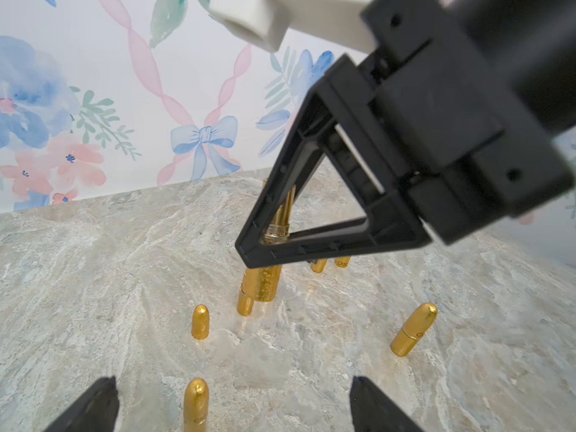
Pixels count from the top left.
Which of point (12,13) and point (509,164) is at the front, depth-wise?
Answer: Point (509,164)
Which of point (159,345) and point (520,152) is at the front, depth-wise?
Answer: Point (520,152)
Which of point (44,204) and point (384,138) is at the front, depth-wise?
Answer: Point (384,138)
Point (271,178) — depth?
Answer: 0.123 metres
Find the distance between point (159,345) and point (12,13).
Answer: 0.407 metres
How far does point (271,178) sit from point (509,164)?
Answer: 0.074 metres
Checking: how far is point (384,138) from point (44,204)?
Answer: 0.534 metres
